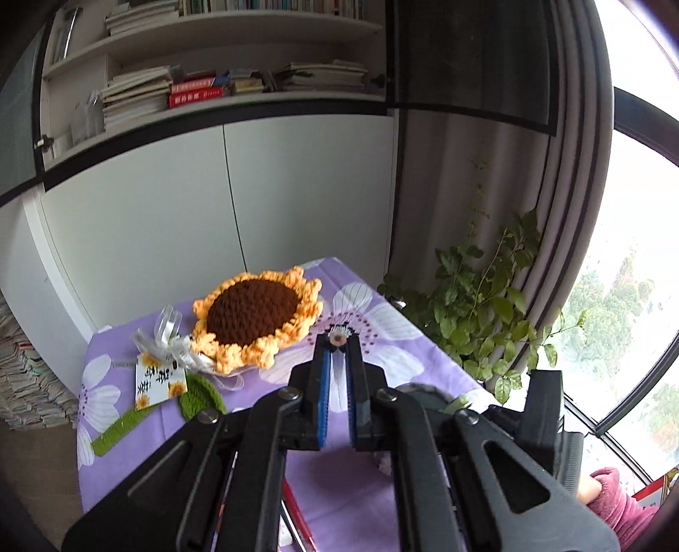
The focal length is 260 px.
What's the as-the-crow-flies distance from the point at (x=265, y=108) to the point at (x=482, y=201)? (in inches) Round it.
25 inches
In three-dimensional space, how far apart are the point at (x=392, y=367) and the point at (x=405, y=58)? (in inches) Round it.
33 inches
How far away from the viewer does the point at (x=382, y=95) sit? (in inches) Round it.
27 inches
